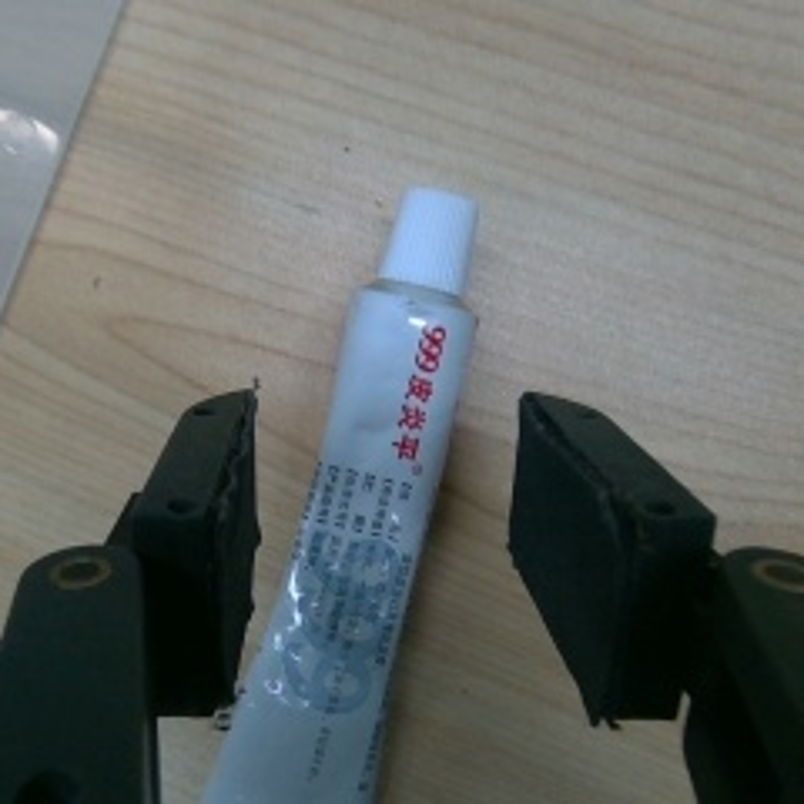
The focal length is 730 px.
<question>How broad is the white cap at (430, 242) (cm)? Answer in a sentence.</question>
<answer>The white cap at (430, 242) measures 1.3 cm across.</answer>
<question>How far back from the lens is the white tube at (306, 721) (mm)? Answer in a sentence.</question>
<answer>The depth of the white tube at (306, 721) is 117 mm.</answer>
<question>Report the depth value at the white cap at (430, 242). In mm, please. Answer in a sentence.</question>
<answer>The depth of the white cap at (430, 242) is 120 mm.</answer>
